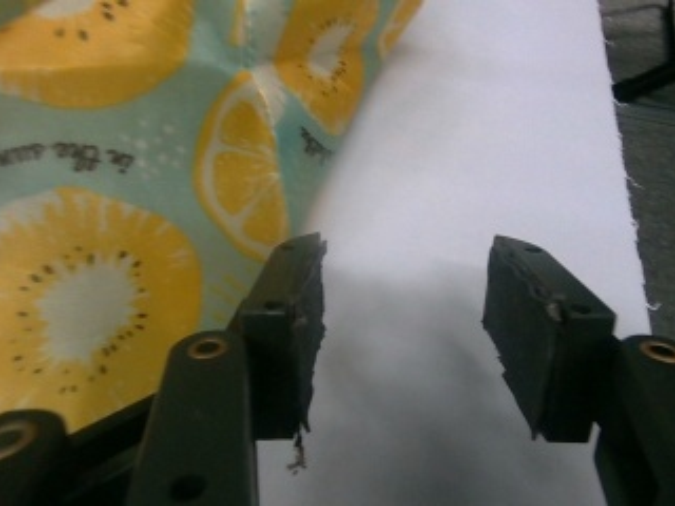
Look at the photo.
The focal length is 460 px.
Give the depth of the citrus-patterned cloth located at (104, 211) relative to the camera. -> approximately 9 cm
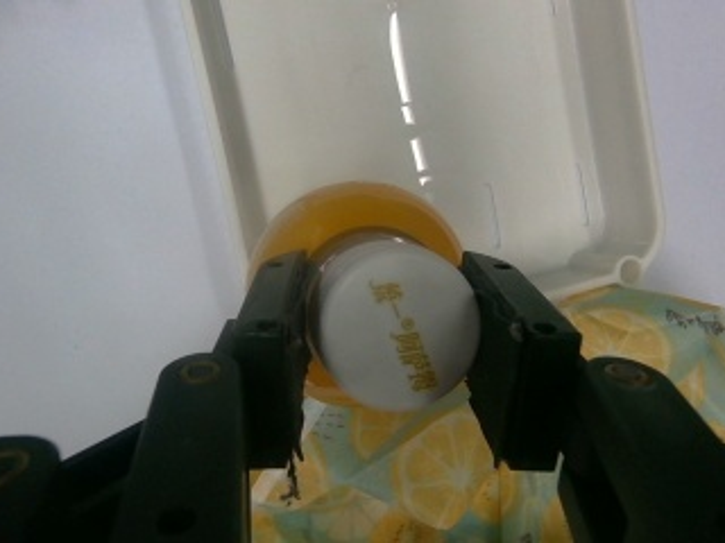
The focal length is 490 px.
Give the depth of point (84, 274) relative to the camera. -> approximately 23 cm
